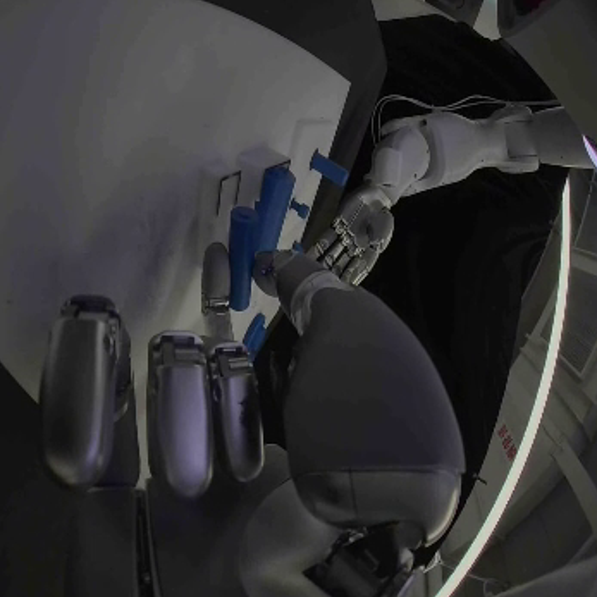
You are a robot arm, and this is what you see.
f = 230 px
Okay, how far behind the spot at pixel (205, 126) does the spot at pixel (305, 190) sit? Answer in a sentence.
The spot at pixel (305, 190) is farther by 7.3 inches.

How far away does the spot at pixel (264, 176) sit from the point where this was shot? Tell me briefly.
Roughly 5.4 inches.

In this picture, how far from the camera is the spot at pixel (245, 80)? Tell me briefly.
About 4.1 inches from the camera.

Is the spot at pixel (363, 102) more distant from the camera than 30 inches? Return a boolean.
False

